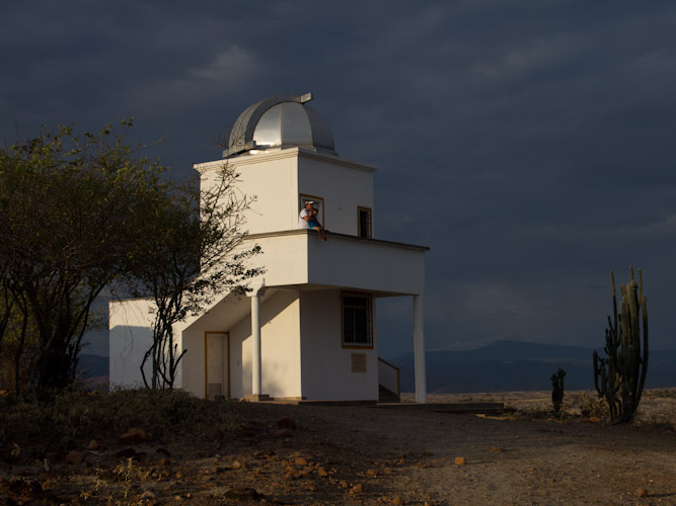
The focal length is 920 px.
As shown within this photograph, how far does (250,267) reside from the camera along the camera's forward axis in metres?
22.6

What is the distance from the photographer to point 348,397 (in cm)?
2442

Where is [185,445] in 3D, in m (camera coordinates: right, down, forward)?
(-2.01, 2.55, 12.10)

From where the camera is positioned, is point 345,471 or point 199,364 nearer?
point 345,471

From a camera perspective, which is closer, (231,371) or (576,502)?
(576,502)

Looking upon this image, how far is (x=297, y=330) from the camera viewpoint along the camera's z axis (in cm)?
2361

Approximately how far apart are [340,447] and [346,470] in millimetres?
1549

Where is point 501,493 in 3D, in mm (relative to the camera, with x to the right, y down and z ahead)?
(1863, 2749, 10474)

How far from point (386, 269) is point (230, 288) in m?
5.39

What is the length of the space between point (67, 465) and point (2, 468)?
28.7 inches

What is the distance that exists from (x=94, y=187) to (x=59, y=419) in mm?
4045

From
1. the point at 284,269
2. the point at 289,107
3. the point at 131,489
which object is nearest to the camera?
the point at 131,489

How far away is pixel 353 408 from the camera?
61.1ft

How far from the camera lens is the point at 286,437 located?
13045 millimetres

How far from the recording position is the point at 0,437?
37.5ft

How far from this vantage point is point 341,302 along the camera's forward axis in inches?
973

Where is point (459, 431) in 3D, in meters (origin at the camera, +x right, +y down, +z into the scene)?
(2.04, 3.00, 15.40)

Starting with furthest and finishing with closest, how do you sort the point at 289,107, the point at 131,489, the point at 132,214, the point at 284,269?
1. the point at 289,107
2. the point at 284,269
3. the point at 132,214
4. the point at 131,489

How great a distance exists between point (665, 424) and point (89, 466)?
12.6 m

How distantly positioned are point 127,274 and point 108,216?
1.93 metres

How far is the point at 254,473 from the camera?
35.2ft

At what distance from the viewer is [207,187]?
25349 millimetres

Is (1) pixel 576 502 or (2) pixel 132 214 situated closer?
(1) pixel 576 502
